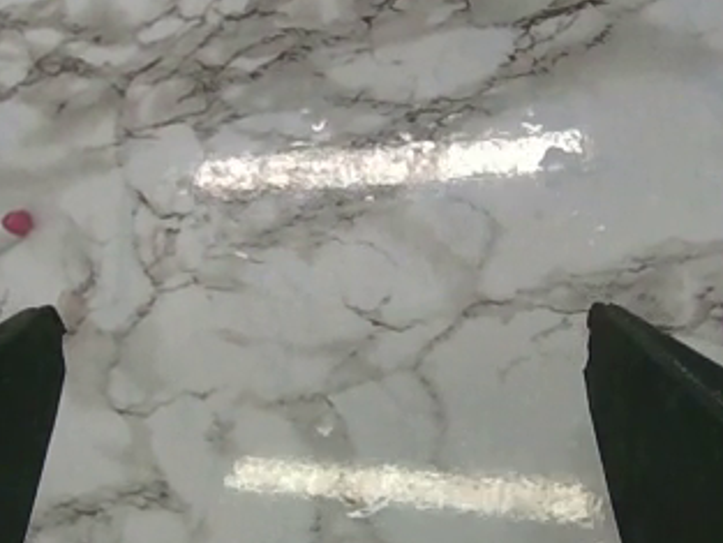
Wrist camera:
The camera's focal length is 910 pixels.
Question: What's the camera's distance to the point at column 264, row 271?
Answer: 379 millimetres

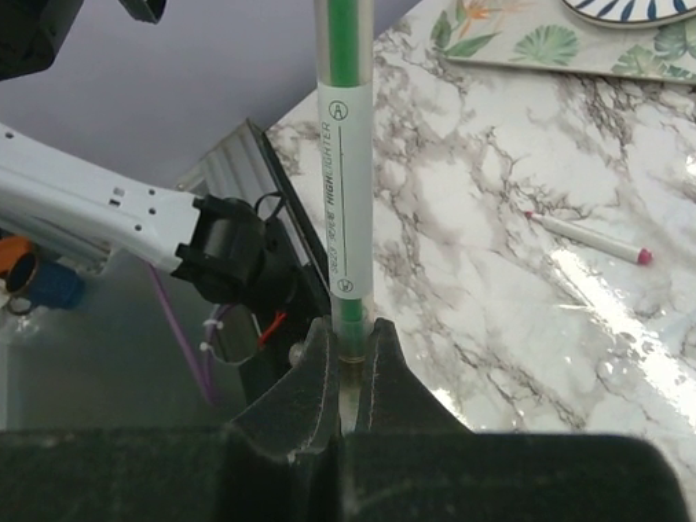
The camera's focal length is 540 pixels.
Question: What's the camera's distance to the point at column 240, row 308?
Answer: 633 millimetres

